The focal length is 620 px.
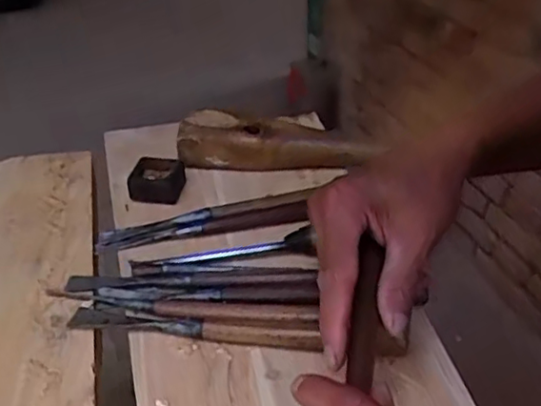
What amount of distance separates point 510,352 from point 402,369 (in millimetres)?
979

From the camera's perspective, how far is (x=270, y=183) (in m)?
0.660

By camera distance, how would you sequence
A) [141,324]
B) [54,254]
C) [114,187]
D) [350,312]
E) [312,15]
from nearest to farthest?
1. [350,312]
2. [141,324]
3. [54,254]
4. [114,187]
5. [312,15]

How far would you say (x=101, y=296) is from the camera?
49.8cm

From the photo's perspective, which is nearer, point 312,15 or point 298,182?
point 298,182

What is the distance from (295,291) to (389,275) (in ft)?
0.429

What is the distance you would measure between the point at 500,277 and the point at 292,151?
870 millimetres

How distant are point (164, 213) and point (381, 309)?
0.284m

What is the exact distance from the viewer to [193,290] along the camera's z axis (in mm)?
499

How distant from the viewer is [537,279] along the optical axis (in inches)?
52.18

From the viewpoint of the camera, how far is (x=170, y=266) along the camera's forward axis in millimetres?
527

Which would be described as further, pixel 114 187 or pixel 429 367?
pixel 114 187

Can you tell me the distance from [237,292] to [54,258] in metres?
0.175

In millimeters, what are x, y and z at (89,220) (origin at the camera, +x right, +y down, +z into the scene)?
(-174, 17, 593)

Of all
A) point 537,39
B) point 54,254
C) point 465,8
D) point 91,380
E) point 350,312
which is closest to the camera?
point 350,312

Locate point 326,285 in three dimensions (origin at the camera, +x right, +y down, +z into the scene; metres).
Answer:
(0.032, 0.047, 0.360)

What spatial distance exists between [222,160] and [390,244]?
0.306 m

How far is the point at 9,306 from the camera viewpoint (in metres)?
0.500

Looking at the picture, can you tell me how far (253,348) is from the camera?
45.6 centimetres

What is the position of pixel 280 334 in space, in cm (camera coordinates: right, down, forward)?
(0.7, 9.4, 45.0)

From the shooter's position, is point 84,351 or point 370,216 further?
point 84,351

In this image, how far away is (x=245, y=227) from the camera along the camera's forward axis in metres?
0.581

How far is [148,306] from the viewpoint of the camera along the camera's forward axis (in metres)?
0.482
